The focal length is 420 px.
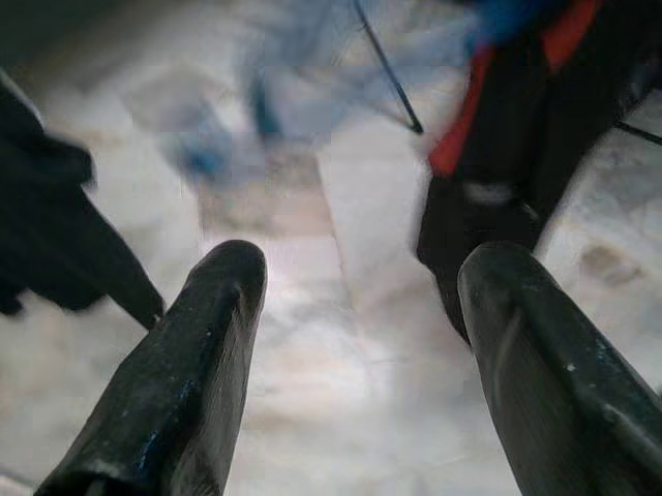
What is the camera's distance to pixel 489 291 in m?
0.08

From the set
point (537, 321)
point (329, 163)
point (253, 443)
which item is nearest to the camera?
point (537, 321)

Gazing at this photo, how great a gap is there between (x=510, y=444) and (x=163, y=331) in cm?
6.4

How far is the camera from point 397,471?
2.454 ft

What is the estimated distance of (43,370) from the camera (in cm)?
85.0

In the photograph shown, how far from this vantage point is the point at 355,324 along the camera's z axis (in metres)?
0.84

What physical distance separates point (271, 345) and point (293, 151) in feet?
1.63

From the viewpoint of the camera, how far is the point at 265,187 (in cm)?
101.4

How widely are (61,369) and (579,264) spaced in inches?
42.81

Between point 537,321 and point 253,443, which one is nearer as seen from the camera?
point 537,321

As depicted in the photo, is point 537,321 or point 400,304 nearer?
point 537,321

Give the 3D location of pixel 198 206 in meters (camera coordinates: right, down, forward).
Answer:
(-0.325, -0.096, 1.006)

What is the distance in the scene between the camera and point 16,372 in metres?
0.85

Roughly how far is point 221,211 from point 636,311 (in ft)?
2.96

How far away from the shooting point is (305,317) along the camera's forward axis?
85.3 centimetres

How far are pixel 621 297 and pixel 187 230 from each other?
3.054 feet

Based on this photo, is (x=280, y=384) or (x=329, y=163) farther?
(x=329, y=163)

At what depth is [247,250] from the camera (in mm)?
98

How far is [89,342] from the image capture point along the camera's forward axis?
0.87m

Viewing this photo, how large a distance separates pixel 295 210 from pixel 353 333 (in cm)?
31.8

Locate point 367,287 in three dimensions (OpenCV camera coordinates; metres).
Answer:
(0.072, 0.087, 0.875)

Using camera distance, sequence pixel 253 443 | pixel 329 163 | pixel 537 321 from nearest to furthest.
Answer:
pixel 537 321, pixel 253 443, pixel 329 163

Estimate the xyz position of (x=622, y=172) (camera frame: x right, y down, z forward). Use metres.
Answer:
(0.658, -0.169, 0.944)
